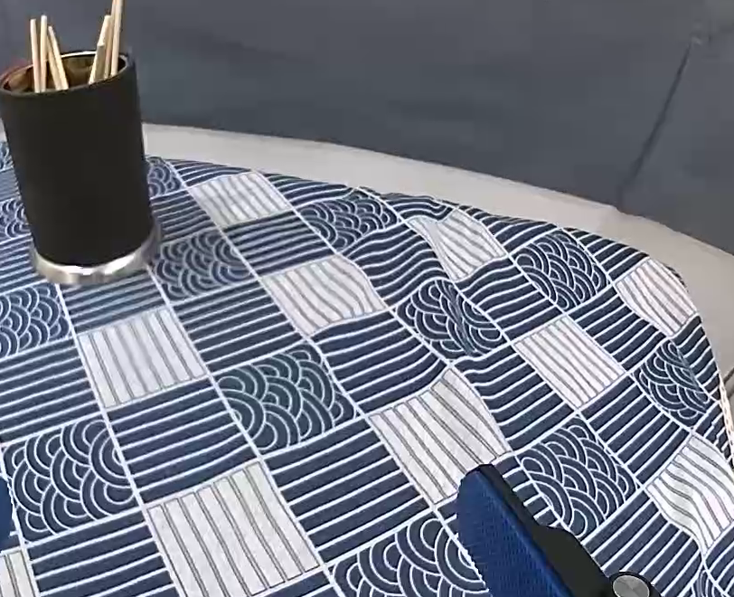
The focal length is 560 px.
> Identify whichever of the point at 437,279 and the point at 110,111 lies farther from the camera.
The point at 437,279.
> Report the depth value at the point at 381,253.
About 0.472m.
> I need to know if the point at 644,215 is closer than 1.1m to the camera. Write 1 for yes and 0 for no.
1
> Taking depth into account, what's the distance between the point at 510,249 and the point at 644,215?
About 0.213m.
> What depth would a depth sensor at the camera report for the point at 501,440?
About 0.352m.
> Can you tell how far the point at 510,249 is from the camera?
About 0.498m.
